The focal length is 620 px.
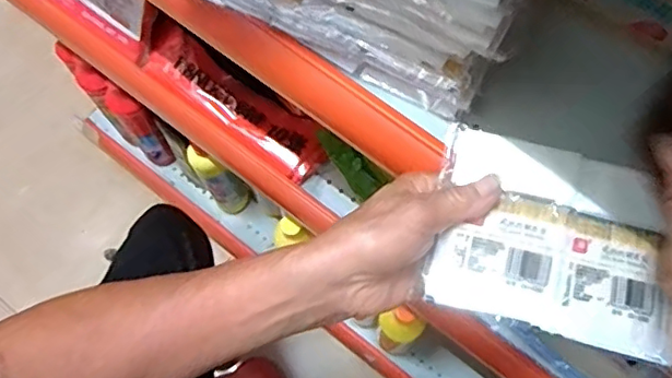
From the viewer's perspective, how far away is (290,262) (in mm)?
338

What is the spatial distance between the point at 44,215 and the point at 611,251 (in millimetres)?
1237

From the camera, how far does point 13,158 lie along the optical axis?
130.4cm

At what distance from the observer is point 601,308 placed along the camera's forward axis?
1.091 ft

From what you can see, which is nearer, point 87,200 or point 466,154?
point 466,154

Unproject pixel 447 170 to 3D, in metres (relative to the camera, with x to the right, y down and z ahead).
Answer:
(0.066, -0.011, 0.362)

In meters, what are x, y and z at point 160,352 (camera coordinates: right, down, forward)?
(-0.095, 0.089, 0.344)

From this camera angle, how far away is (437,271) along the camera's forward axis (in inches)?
13.72

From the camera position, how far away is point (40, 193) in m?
1.311

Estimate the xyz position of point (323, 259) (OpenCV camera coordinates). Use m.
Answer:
(-0.006, 0.038, 0.335)

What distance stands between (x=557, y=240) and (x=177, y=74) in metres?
0.494

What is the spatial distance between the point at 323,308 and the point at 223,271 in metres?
0.060

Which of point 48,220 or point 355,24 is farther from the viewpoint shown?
point 48,220

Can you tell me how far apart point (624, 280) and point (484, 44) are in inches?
5.97

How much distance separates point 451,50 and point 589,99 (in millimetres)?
165

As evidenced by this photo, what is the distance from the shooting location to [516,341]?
1.997ft

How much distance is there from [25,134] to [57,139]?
70 mm

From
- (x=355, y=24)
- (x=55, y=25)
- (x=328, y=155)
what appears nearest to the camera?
(x=355, y=24)

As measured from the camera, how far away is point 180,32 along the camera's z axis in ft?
2.325

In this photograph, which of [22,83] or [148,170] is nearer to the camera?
[148,170]

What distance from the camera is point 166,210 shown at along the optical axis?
0.781m

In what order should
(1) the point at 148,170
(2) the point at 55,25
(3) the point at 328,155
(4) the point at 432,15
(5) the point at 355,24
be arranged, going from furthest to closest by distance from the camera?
(1) the point at 148,170 > (2) the point at 55,25 > (3) the point at 328,155 > (5) the point at 355,24 > (4) the point at 432,15

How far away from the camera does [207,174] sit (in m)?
0.898
